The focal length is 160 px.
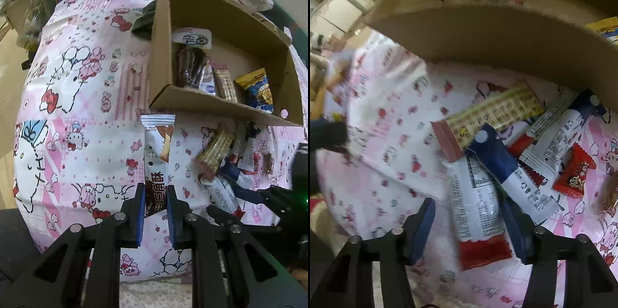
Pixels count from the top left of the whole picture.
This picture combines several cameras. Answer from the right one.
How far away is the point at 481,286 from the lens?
0.106 meters

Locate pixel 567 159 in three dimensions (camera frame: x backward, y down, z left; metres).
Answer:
(-0.109, 0.004, -0.087)

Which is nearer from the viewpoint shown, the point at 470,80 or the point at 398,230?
the point at 398,230

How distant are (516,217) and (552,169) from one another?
0.045 m

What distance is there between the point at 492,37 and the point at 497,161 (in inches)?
3.28

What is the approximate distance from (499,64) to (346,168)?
0.216 meters

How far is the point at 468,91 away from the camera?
0.138 meters

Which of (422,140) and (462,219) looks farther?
(422,140)

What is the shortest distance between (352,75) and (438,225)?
27.3 centimetres

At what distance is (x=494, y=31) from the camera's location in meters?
0.069

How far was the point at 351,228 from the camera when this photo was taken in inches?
6.09

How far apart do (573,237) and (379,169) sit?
7.94 inches

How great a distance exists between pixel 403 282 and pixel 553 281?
5.9cm

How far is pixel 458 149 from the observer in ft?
0.375

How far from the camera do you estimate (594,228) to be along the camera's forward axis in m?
0.092

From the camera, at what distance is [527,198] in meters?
0.096

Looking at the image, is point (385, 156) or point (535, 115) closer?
point (535, 115)

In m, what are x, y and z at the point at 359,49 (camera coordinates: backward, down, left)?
(-0.218, -0.226, 0.224)

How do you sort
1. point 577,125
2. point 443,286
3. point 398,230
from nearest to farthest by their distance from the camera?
1. point 398,230
2. point 577,125
3. point 443,286

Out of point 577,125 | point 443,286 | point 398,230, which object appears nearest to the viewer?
point 398,230

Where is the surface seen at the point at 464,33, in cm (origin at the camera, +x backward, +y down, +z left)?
(-8.0, -8.0, 0.0)

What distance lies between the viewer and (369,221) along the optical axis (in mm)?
144

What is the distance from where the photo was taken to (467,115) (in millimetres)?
118
